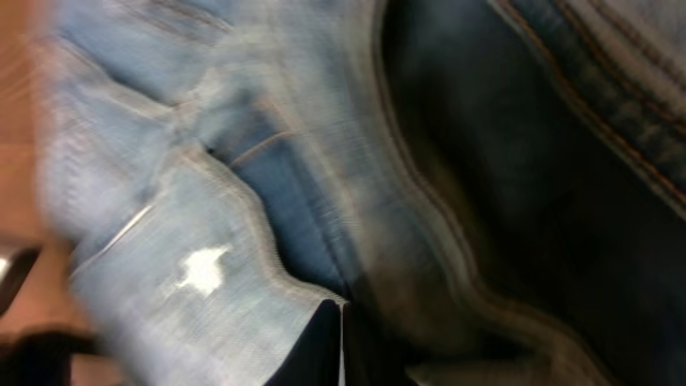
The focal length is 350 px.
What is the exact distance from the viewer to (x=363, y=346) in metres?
0.07

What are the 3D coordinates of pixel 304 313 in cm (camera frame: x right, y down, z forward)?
(-1.5, 5.3, 15.2)

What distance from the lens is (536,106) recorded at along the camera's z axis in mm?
105

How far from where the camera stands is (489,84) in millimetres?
109

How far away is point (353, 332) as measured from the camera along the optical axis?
2.87 inches

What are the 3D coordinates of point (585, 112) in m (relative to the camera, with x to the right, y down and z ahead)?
(0.071, -0.023, 0.100)

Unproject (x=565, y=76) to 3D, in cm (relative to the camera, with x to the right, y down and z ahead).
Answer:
(6.5, -3.3, 10.0)

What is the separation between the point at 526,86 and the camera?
0.10 metres

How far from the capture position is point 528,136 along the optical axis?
0.11 m

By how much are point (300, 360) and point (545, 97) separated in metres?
0.10

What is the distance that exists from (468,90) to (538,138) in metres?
0.03

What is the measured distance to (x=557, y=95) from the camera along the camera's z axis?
10.2 centimetres

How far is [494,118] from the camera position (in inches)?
4.33

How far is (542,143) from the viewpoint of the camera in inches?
4.19
